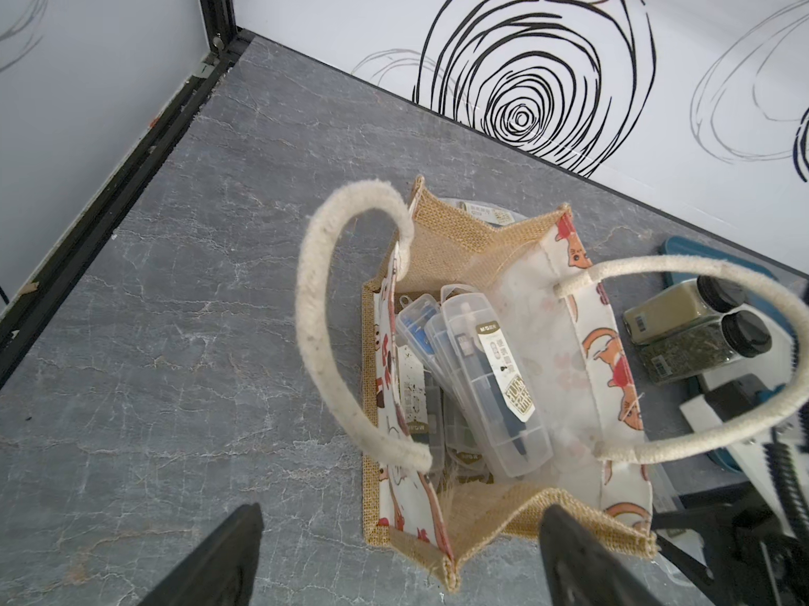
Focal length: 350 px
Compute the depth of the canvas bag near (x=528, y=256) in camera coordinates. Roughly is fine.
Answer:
28 cm.
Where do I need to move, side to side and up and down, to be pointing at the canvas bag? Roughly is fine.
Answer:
Right: 10 cm, up: 0 cm.
